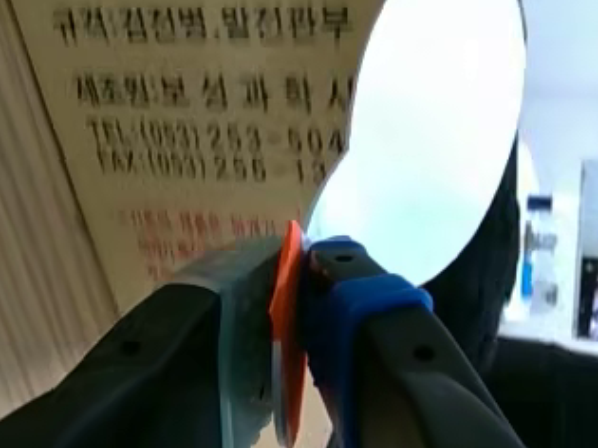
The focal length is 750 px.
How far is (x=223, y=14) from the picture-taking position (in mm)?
163

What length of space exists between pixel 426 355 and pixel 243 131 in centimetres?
10.1

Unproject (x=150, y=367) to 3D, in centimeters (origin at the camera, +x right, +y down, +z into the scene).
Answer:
(-1.6, 1.6, 8.2)

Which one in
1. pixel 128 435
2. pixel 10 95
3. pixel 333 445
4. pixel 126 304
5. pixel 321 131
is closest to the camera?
pixel 128 435

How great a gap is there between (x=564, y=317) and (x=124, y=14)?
2478mm

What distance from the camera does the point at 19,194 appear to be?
0.195 metres

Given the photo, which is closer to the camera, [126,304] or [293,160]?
[293,160]

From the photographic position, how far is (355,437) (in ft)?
0.321

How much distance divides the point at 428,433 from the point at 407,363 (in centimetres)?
1.3

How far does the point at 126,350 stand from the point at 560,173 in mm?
2586

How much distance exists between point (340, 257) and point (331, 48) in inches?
2.46

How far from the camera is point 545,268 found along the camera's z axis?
8.101 ft

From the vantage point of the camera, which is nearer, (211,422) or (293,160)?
(211,422)

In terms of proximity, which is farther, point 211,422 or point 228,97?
point 228,97

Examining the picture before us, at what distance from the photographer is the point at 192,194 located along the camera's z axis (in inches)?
7.64

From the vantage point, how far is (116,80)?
183mm

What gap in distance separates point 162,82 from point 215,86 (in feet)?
0.045

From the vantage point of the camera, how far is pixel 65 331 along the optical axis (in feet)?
0.711

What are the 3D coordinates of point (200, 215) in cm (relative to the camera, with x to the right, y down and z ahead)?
(-2.5, -0.2, 19.7)

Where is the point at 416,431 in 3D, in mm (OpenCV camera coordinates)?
(12, 21, 73)

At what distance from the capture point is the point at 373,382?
0.089 m

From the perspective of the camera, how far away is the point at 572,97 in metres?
2.472

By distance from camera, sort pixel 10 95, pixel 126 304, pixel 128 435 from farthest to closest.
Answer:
1. pixel 126 304
2. pixel 10 95
3. pixel 128 435
